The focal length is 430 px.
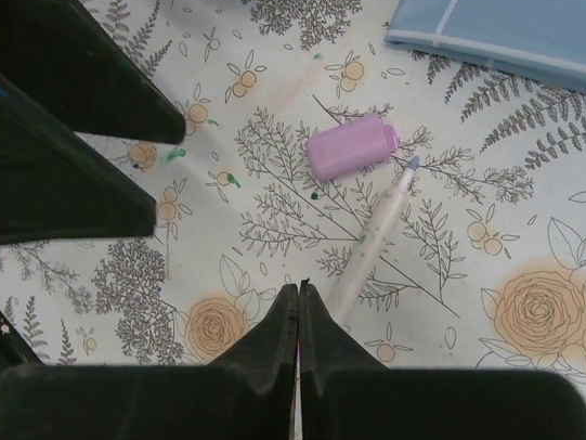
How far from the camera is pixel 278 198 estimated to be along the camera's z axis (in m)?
0.238

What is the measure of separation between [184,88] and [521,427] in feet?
0.855

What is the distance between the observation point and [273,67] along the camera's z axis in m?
0.243

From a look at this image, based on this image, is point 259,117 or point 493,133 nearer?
point 493,133

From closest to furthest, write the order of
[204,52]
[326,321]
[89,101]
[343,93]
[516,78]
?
[326,321] < [89,101] < [516,78] < [343,93] < [204,52]

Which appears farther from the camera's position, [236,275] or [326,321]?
[236,275]

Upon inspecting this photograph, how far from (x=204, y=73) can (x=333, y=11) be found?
82mm

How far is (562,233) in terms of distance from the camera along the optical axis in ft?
0.639

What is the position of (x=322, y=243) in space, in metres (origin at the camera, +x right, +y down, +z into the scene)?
(0.016, 0.013, 0.230)

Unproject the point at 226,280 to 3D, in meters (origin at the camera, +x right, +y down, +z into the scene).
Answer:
(-0.038, 0.035, 0.246)

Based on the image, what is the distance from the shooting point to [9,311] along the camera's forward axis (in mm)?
294

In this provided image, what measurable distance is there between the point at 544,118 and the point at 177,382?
219 mm

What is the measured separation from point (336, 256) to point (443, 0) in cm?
13.7

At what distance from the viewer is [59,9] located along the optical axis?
16.3cm

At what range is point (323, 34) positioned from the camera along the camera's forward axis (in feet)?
0.770

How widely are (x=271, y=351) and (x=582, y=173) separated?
182 millimetres

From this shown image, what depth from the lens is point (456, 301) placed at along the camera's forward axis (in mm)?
207

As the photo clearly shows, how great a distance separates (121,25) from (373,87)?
0.167 metres

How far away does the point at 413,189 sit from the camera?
216 millimetres

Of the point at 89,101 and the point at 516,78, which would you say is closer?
the point at 89,101

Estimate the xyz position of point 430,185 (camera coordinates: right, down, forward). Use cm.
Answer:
(6.9, -1.7, 21.4)

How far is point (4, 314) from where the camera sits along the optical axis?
0.295 m

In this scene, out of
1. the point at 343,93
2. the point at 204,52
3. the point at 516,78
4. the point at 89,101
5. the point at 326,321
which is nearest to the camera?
the point at 326,321
